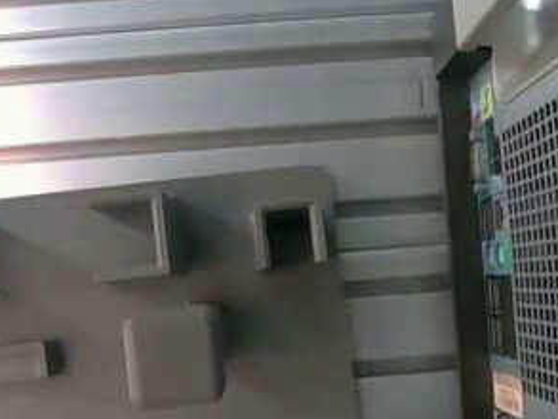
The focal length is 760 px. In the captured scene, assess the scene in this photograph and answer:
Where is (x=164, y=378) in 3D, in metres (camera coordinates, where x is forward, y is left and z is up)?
(0.226, 0.034, -0.051)

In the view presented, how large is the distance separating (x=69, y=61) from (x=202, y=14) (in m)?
0.071

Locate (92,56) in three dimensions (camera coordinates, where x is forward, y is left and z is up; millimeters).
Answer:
(383, 93, 77)

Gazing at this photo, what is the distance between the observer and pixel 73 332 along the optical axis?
1.185 feet

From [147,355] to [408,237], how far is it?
0.185 meters

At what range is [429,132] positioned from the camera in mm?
382

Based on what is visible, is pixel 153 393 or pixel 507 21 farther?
pixel 507 21

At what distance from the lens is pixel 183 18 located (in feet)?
1.265

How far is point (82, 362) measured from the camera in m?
0.360

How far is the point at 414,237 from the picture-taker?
37.7 centimetres

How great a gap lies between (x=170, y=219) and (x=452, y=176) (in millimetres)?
134

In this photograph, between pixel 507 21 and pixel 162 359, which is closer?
pixel 162 359

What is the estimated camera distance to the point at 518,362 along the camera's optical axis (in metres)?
0.316

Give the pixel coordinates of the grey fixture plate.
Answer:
(246, 414)

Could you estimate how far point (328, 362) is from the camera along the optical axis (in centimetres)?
36.5

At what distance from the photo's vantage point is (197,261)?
1.200 ft

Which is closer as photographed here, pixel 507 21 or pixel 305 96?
pixel 507 21

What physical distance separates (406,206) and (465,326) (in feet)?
0.217
